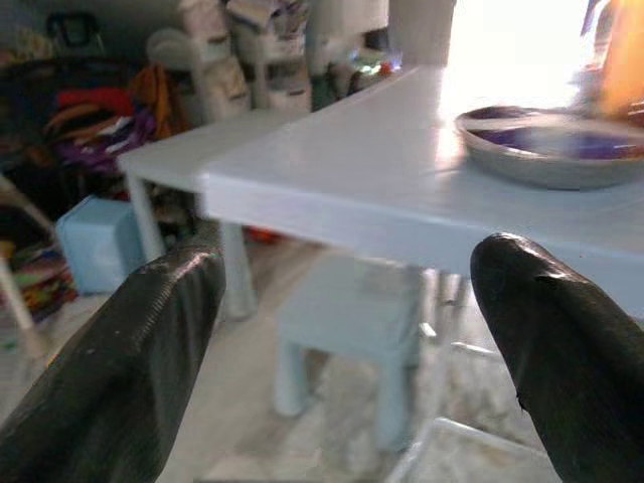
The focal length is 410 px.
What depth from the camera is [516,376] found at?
0.08m

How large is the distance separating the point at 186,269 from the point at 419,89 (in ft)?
2.39

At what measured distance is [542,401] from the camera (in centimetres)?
7.3

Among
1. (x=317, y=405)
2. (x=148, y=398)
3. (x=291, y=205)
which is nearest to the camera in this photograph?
(x=148, y=398)

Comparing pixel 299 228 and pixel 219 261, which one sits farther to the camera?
pixel 299 228

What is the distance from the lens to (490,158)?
1.104 feet

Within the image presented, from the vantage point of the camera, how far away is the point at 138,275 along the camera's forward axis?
0.252 feet

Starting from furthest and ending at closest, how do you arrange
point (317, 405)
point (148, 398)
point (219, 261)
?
point (317, 405)
point (219, 261)
point (148, 398)

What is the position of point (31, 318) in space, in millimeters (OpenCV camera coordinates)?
(-877, 231, 1213)

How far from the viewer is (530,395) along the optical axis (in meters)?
0.08

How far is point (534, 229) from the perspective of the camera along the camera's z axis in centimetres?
27.4

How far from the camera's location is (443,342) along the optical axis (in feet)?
2.65

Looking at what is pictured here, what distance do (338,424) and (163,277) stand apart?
1.00 metres

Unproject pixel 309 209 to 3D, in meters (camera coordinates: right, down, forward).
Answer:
(-0.013, -0.025, 0.332)

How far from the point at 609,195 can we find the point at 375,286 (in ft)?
2.24

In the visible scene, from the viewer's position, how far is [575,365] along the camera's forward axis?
2.53 inches

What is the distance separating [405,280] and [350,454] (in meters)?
0.43

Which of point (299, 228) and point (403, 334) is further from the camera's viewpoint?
point (403, 334)

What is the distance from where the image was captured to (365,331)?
0.86 meters

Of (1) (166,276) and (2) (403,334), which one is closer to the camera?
(1) (166,276)

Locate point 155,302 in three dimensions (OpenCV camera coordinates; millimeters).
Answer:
(-28, 10, 68)

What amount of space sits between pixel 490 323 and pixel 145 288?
0.244 feet

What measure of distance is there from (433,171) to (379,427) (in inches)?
27.31
